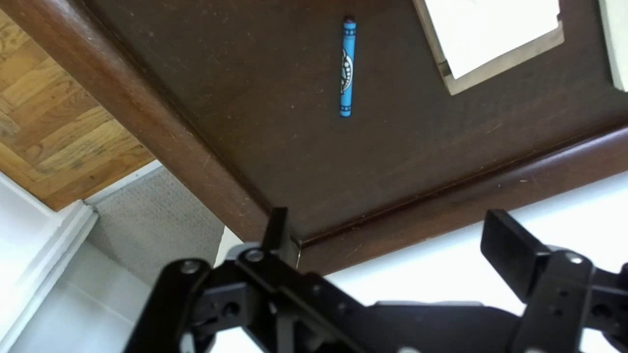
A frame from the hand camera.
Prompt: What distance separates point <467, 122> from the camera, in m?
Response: Somewhere near 0.313m.

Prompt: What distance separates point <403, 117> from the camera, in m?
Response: Somewhere near 0.310m.

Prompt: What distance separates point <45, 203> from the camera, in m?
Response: Somewhere near 1.303m.

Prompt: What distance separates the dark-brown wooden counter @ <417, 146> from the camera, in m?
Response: Somewhere near 0.328m.

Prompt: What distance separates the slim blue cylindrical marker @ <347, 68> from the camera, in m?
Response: Somewhere near 0.283m.

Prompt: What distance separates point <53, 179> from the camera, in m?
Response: Somewhere near 1.235m.

